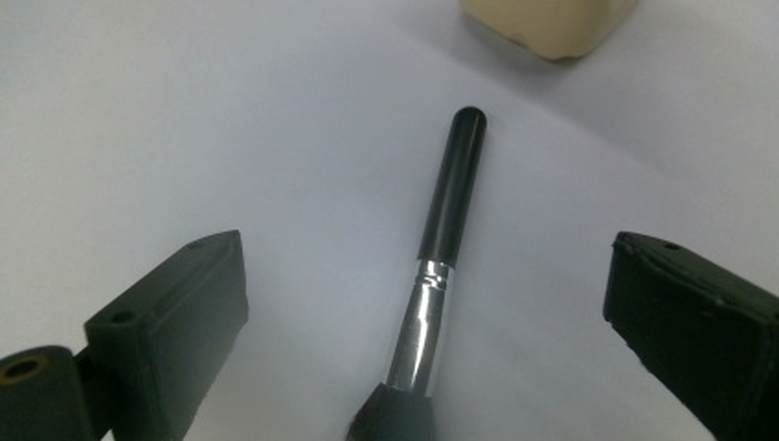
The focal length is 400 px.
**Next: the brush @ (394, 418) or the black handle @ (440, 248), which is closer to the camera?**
The brush

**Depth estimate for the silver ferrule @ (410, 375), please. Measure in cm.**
14.8 cm

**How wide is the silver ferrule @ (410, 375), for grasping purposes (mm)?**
15 mm

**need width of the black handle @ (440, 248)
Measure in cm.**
1.4 cm

